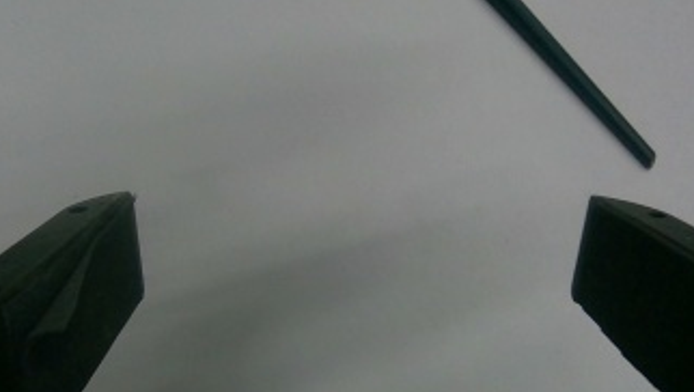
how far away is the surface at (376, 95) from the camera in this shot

164 mm

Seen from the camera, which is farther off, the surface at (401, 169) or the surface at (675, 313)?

The surface at (401, 169)

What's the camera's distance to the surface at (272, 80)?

155 mm

